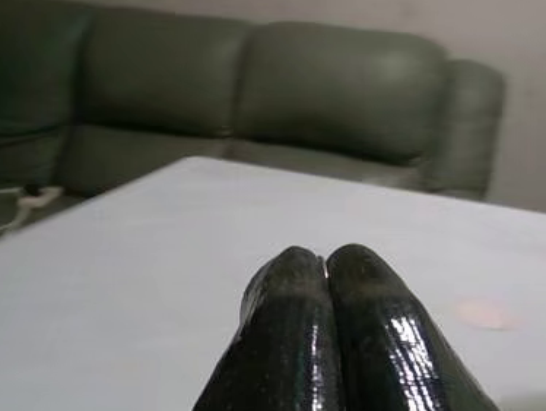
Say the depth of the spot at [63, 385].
12.0 inches.
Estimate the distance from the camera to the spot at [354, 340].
2.7 inches.
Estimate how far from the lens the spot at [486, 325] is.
17.4 inches.
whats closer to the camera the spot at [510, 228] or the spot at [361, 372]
The spot at [361, 372].
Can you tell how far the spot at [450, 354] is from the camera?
2.7 inches.
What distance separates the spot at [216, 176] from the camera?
33.7 inches.
